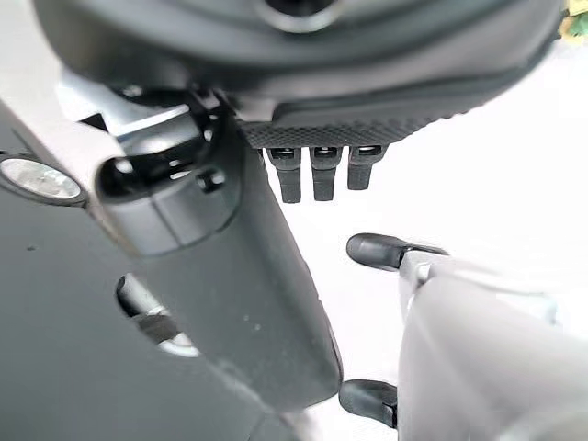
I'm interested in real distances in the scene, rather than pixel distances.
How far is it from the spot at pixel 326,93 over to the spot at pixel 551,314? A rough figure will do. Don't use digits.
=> twenty centimetres
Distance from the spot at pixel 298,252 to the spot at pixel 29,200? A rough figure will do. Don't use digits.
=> seventy-three centimetres
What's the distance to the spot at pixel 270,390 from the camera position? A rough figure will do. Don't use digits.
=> nine centimetres
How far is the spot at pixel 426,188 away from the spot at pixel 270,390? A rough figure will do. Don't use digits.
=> fifty-four centimetres
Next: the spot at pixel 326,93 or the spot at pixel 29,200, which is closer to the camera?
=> the spot at pixel 326,93
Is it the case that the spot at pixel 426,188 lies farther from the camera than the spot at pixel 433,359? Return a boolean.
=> true
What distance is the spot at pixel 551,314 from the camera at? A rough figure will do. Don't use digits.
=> sixteen centimetres
